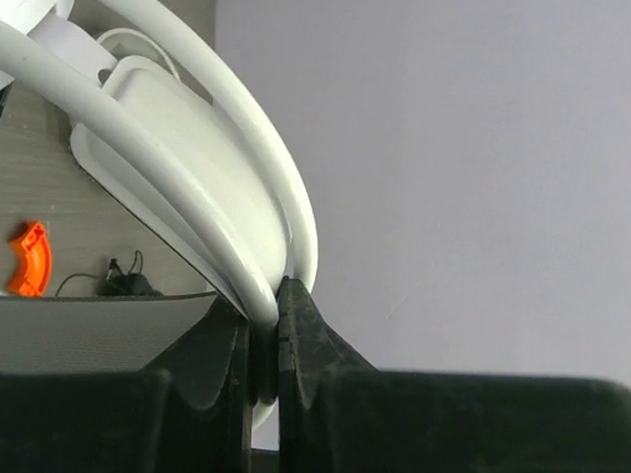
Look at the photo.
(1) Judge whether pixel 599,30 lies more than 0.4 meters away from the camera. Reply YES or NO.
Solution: YES
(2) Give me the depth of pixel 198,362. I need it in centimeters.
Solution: about 8.4 centimeters
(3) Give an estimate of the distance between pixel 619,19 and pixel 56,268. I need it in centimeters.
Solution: about 83.3 centimeters
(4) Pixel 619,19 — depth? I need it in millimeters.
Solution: about 797 millimeters
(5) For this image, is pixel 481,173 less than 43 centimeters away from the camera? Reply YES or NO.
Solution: NO
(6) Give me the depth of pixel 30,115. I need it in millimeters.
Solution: about 526 millimeters
